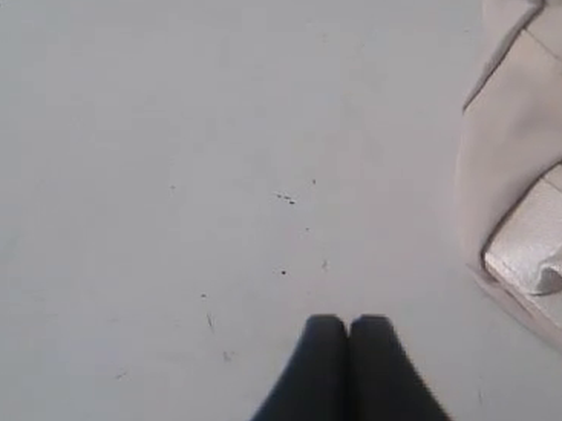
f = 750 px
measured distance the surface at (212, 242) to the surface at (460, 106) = 5.4 inches
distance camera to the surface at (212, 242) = 11.8 inches
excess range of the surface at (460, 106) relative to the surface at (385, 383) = 10.1 inches
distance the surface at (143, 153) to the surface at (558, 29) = 7.1 inches
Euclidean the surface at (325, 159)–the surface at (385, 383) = 9.4 inches
